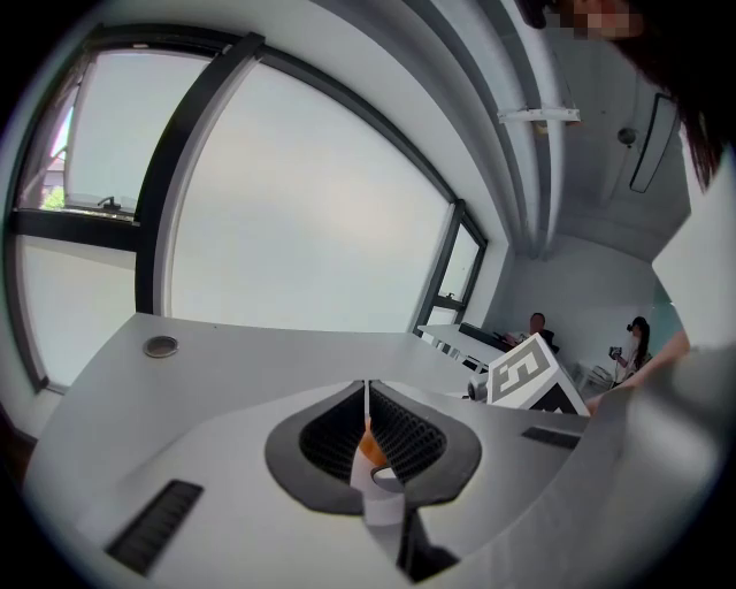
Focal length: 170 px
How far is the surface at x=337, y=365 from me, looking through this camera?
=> 366 millimetres
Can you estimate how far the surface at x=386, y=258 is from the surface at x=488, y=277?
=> 1432 millimetres
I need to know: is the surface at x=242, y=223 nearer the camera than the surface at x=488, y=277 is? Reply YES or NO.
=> YES
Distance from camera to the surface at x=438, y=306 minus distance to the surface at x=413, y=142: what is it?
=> 759 millimetres
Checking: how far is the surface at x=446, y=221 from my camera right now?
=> 1300 millimetres
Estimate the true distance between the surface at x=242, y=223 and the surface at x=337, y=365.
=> 623 millimetres
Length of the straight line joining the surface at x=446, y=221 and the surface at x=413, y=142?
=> 699 millimetres
